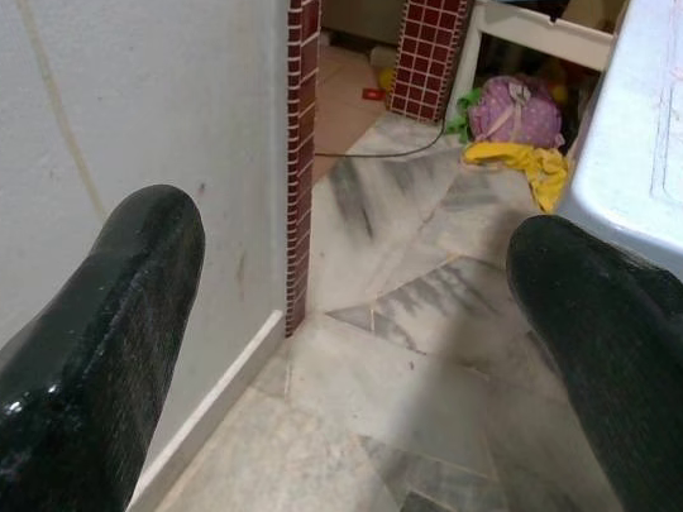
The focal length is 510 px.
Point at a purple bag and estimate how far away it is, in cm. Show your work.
Location: (515, 110)
Edge pixels: (514, 141), (519, 77)
Size in pixels = √((519 − 514)² + (141 − 77)²) = 64 px
Real size ≈ 18.9 cm
Depth = focal length × real size / size in pixels = 510 × 18.9 / 64 = 150.6 cm
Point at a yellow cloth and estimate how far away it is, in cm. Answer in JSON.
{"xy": [545, 170], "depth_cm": 143.7}
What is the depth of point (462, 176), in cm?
141.9
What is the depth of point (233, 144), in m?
0.620
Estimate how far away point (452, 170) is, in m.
1.439
